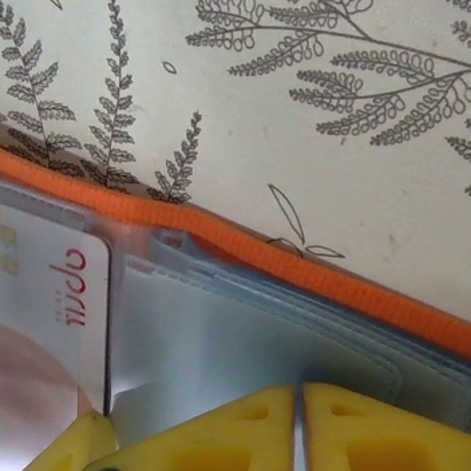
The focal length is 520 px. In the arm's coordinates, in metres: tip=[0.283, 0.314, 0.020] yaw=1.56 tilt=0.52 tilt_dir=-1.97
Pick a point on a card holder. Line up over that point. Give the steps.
Card holder: pixel (218, 316)
Going straight down, the gripper lands at: (318, 385)
Error right in the image ~ -0.016 m
Error up in the image ~ 0.016 m
Image right, in the arm's axes = (cos(yaw), sin(yaw)) = (cos(1.56), sin(1.56)) = (0.011, 1.000)
Image up, in the arm's axes = (-sin(yaw), cos(yaw)) = (-1.000, 0.011)
Move = error right * image right + error up * image up = -0.016 * (0.011, 1.000) + 0.016 * (-1.000, 0.011) = (-0.016, -0.016) m
New position = tip + move = (0.283, 0.314) + (-0.016, -0.016) = (0.267, 0.298) m
Length of the move = sqrt((-0.016)**2 + (-0.016)**2) = 0.023 m
Already lined up (within 0.02 m)? 0.023 >= 0.02, so no
